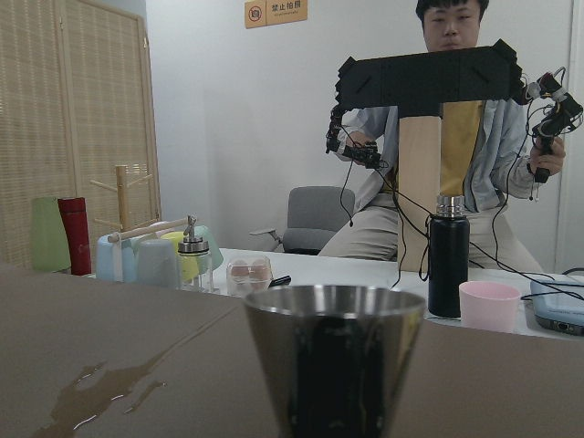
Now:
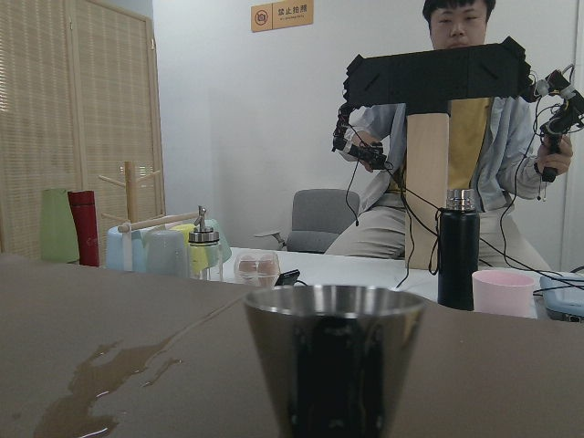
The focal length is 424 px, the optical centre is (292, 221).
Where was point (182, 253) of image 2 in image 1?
[172, 262]
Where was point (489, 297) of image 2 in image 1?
[475, 311]
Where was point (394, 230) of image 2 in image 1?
[387, 230]
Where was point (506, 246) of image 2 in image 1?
[498, 248]
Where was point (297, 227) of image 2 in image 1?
[293, 224]
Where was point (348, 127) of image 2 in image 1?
[341, 128]
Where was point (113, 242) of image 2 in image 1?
[103, 251]
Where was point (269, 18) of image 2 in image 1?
[263, 14]
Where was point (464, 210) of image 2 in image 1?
[453, 217]
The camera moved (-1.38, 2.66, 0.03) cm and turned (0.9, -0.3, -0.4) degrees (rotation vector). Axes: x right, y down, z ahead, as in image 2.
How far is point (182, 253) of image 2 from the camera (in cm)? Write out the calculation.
Match in image 1: (172, 262)
Lens distortion: small
Corrected for the turn = (172, 262) rotated by (-0.9, 0.3, 0.4) degrees = (174, 268)
Parallax in y = 268 - 253 = 15 px
Pixels from centre = 268 - 221 = 47 px
Depth = (focal length × move down - pixels from centre × move ahead) / parallax = (424 × 2.66 - 47 × 0.03) / 15 = (1127.84 - 1.41) / 15 = 1126.43 / 15 = 75.1 cm
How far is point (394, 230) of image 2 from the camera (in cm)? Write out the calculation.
Match in image 1: (387, 230)
Lens distortion: small
Corrected for the turn = (387, 230) rotated by (-0.9, 0.3, 0.4) degrees = (389, 237)
Parallax in y = 237 - 230 = 7 px, too small to triangulate
Depth by eye ≈ 142.4 cm
